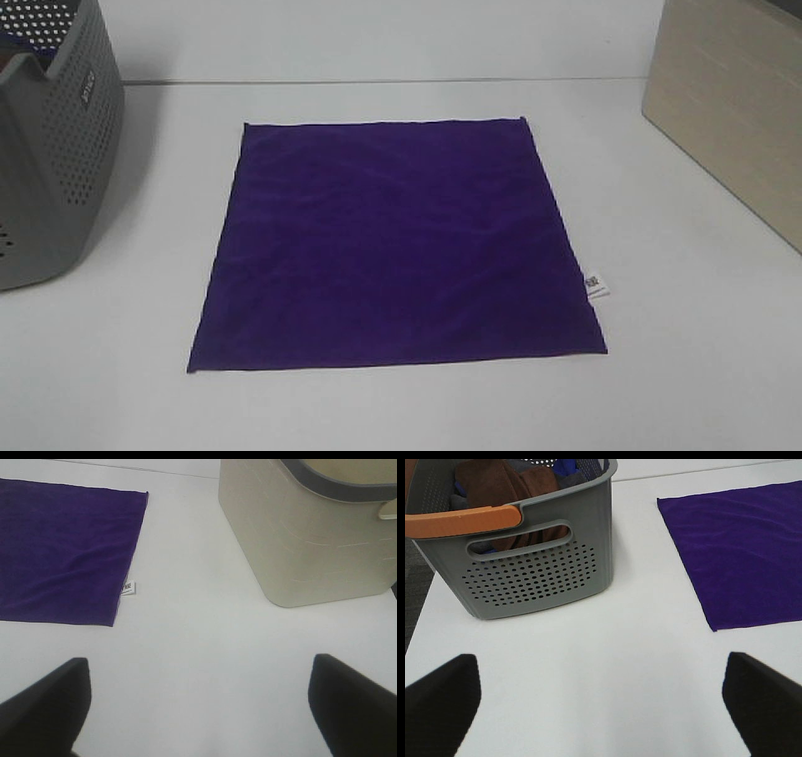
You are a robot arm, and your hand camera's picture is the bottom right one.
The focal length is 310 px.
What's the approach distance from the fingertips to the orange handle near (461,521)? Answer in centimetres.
21.6 centimetres
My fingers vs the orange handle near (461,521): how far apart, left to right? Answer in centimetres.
Left 13.8 centimetres
